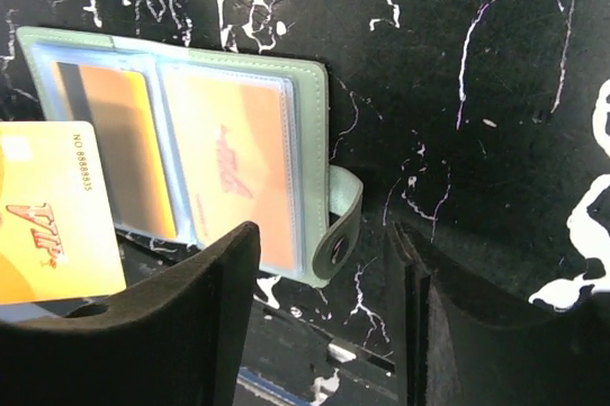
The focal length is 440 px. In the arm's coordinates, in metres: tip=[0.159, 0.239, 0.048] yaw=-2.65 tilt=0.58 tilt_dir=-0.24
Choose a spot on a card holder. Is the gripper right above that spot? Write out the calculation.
Card holder: pixel (213, 136)
Where the gripper would land: (354, 191)
Gap right in the picture ~ -0.062 m
Gap up in the picture ~ 0.014 m
Picture right, in the arm's axes = (cos(yaw), sin(yaw)) = (cos(-2.65), sin(-2.65)) = (-0.882, -0.472)
Picture up, in the arm's axes = (-sin(yaw), cos(yaw)) = (0.472, -0.882)
Move = gap right * picture right + gap up * picture up = -0.062 * (-0.882, -0.472) + 0.014 * (0.472, -0.882) = (0.061, 0.017) m
Target = tip + move = (0.159, 0.239) + (0.061, 0.017) = (0.220, 0.256) m
Distance to move = sqrt(0.061**2 + 0.017**2) = 0.063 m
Lined up (within 0.02 m)? 0.063 >= 0.02, so no
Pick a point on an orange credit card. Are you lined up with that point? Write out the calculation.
Orange credit card: pixel (50, 242)
Where the gripper would land: (354, 191)
Gap right in the picture ~ -0.114 m
Gap up in the picture ~ -0.025 m
Picture right, in the arm's axes = (cos(yaw), sin(yaw)) = (cos(-2.65), sin(-2.65)) = (-0.882, -0.472)
Picture up, in the arm's axes = (-sin(yaw), cos(yaw)) = (0.472, -0.882)
Move = gap right * picture right + gap up * picture up = -0.114 * (-0.882, -0.472) + (-0.025) * (0.472, -0.882) = (0.089, 0.076) m
Target = tip + move = (0.159, 0.239) + (0.089, 0.076) = (0.248, 0.315) m
Distance to move = sqrt(0.089**2 + 0.076**2) = 0.117 m
Lined up (within 0.02 m)? 0.117 >= 0.02, so no
